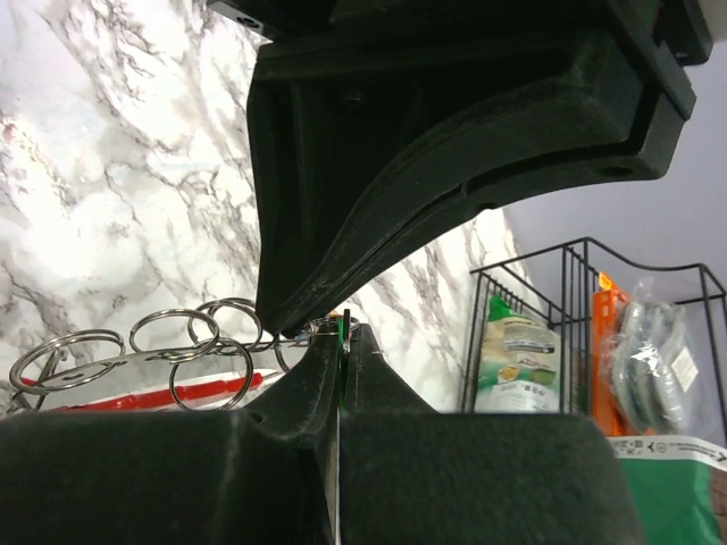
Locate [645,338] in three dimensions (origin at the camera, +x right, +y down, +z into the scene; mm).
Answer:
(291, 67, 461)

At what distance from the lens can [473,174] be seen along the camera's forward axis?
9.3 centimetres

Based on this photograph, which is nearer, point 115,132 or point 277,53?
point 277,53

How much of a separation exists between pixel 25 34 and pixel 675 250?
0.74 metres

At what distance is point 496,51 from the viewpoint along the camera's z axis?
0.07 metres

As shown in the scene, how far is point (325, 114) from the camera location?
0.395ft

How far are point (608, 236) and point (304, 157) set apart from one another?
0.63 m

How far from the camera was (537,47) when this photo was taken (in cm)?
6.7

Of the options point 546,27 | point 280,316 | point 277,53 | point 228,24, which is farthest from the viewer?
point 228,24

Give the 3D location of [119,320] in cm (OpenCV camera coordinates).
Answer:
(-19.7, 3.7, 35.4)

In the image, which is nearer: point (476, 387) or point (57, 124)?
point (57, 124)

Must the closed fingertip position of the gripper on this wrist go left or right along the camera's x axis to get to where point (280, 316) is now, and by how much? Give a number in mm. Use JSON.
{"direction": "left", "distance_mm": 21}

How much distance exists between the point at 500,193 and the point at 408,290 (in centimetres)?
45.1

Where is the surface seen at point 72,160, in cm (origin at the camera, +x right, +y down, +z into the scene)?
(-24.2, -9.4, 36.3)

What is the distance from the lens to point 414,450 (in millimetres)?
32

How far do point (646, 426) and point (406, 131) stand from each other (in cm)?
47.3

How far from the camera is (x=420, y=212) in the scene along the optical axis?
0.360 ft

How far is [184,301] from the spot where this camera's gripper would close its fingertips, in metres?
0.28

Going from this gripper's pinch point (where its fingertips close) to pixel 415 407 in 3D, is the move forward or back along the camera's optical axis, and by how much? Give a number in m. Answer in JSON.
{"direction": "back", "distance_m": 0.068}

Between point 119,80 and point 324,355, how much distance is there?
0.41 metres

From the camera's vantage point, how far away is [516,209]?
72.3 cm

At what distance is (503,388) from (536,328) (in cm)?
9.6

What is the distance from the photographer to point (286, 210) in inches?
5.45

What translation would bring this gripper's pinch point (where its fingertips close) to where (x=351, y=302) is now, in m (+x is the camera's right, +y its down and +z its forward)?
(-0.010, 0.011, 0.348)

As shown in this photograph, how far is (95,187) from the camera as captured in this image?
14.51 inches

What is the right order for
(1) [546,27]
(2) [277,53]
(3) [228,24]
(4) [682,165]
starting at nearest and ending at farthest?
(1) [546,27], (2) [277,53], (3) [228,24], (4) [682,165]
